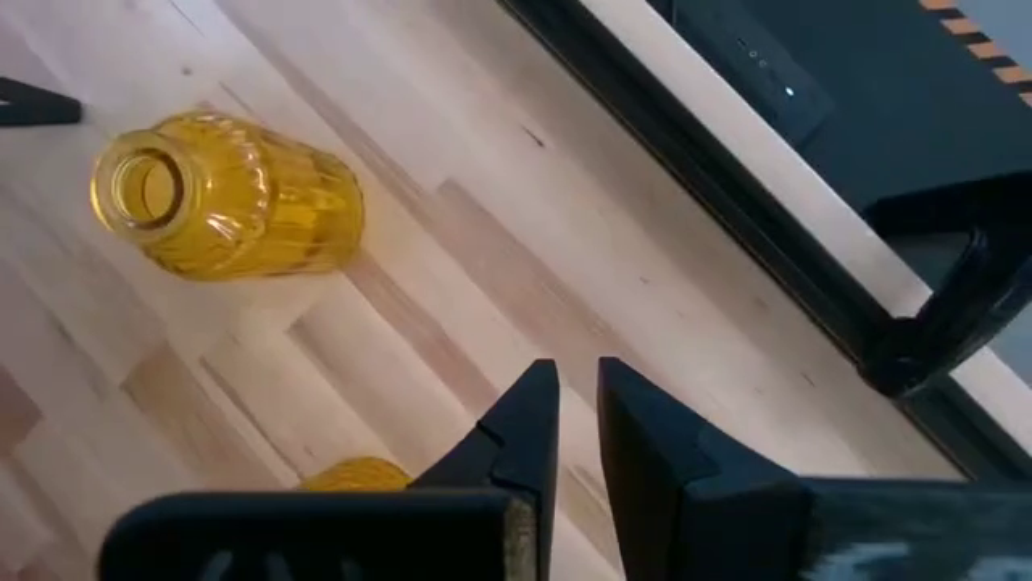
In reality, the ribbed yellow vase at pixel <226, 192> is 5.7 cm wide.
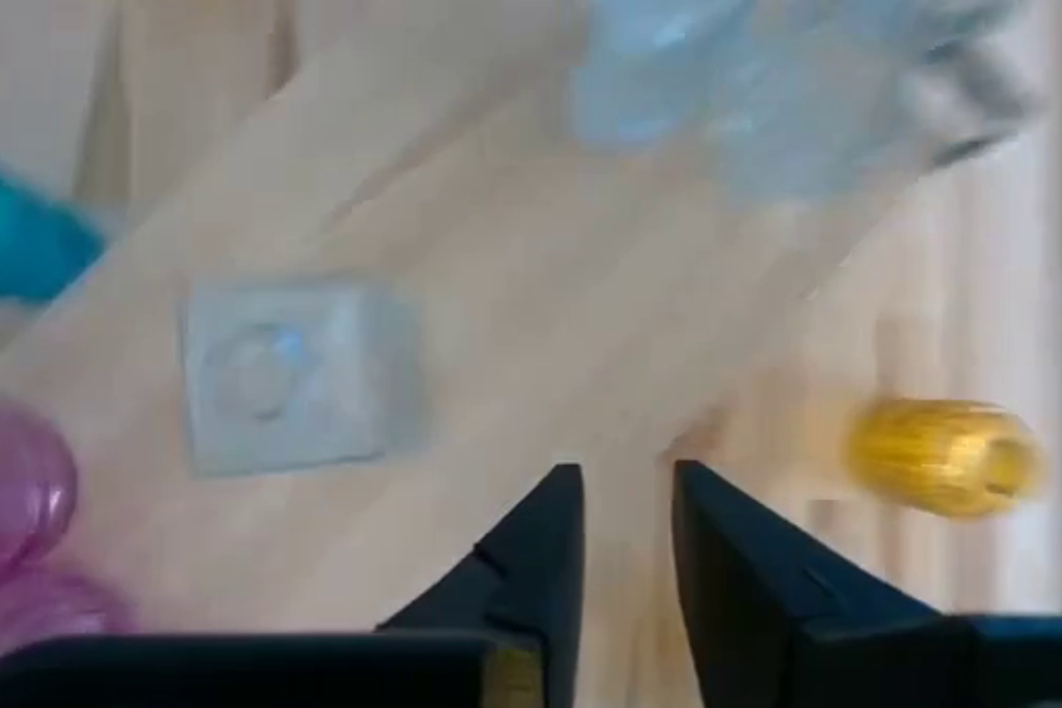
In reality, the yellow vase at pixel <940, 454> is 5.7 cm wide.
